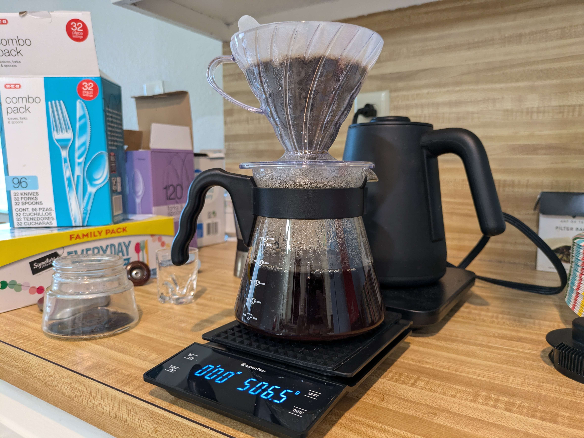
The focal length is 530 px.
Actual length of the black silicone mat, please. 5.7 inches
